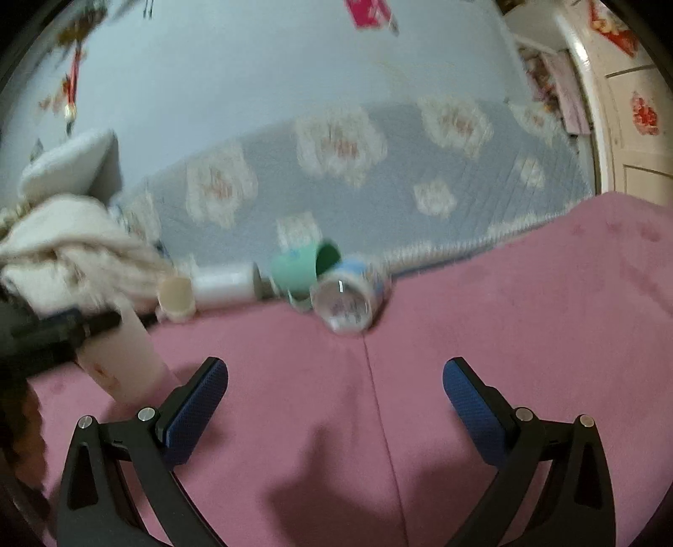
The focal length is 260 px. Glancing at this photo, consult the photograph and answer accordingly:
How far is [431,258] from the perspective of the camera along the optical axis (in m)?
0.448

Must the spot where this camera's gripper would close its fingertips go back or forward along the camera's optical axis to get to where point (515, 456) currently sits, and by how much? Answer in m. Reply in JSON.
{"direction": "back", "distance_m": 0.083}

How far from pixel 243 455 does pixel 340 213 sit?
0.455m

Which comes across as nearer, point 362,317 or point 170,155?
point 362,317

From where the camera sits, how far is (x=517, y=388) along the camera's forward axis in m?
0.146

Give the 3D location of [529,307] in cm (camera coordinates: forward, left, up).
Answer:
(22.2, -20.8, -2.5)

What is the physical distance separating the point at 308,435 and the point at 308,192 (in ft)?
1.514

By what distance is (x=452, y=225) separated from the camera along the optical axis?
18.96 inches

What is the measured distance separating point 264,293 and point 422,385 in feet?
1.106

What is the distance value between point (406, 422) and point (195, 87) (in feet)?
2.892

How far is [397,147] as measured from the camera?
49.3 centimetres

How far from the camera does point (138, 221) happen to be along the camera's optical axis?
0.549 metres

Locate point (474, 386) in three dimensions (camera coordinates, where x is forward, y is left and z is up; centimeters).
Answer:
(8.2, -5.2, -3.8)

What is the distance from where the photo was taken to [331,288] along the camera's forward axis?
319mm

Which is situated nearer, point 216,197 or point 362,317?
point 362,317

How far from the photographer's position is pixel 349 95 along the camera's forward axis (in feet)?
1.763

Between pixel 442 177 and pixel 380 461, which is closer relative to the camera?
pixel 380 461

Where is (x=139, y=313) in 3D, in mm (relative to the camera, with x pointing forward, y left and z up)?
(385, 372, -55)

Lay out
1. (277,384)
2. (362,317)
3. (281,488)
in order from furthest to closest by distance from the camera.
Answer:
(362,317), (277,384), (281,488)

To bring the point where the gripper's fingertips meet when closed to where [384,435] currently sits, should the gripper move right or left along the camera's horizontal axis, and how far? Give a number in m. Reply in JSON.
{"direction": "right", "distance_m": 0.036}

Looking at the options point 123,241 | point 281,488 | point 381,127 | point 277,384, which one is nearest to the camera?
point 281,488

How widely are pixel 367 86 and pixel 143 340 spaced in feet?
2.322

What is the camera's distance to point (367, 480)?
0.449 feet

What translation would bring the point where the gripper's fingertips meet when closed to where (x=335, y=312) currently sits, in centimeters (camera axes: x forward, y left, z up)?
(19.7, 0.2, 0.1)

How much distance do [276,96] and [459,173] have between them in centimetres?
49.6

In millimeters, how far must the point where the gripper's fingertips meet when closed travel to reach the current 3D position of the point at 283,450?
104

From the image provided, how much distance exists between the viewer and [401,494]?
0.123 metres
